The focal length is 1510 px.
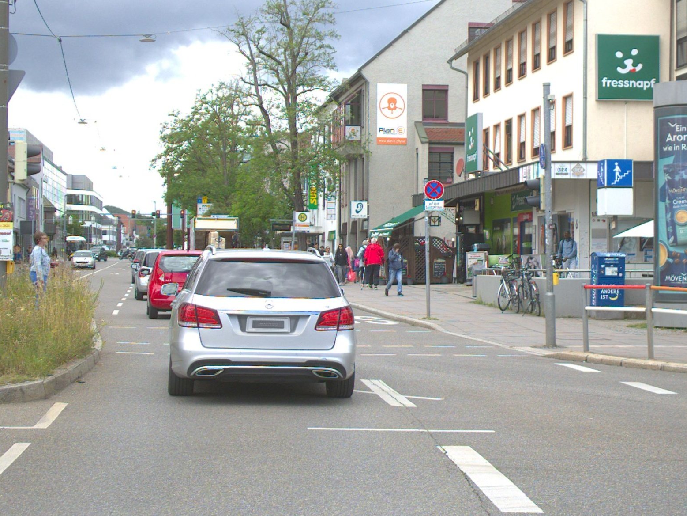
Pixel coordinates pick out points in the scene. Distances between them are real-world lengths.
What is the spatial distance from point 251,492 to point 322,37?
65908 mm

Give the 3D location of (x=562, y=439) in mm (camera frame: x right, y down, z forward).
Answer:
(1694, 1391, 11690)

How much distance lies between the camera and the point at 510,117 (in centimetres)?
5874

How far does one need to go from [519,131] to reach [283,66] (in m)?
23.2

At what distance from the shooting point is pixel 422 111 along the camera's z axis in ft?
247

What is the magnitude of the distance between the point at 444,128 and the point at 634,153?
28907mm

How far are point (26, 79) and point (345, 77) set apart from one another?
52006 millimetres

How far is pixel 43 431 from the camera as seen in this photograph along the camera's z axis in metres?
11.5

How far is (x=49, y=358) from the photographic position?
15.0m

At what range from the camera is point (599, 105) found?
1812 inches

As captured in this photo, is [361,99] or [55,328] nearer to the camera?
[55,328]

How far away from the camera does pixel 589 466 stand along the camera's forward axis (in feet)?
33.2

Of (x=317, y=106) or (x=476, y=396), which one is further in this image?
(x=317, y=106)

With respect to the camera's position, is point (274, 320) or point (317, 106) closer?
point (274, 320)

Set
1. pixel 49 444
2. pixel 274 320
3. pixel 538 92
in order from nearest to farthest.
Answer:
pixel 49 444 → pixel 274 320 → pixel 538 92

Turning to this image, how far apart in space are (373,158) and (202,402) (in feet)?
215

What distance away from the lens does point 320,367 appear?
1375 centimetres

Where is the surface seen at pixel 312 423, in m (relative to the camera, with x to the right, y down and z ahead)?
(-0.25, 1.34, 12.29)

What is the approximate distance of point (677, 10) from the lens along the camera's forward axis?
46.3 meters

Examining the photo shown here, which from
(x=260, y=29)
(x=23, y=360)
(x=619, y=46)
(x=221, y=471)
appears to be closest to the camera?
(x=221, y=471)

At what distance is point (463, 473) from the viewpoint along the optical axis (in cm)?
974

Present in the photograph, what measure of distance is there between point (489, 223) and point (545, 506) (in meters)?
54.7

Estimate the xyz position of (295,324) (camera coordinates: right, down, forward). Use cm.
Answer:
(-44, 60, 1376)
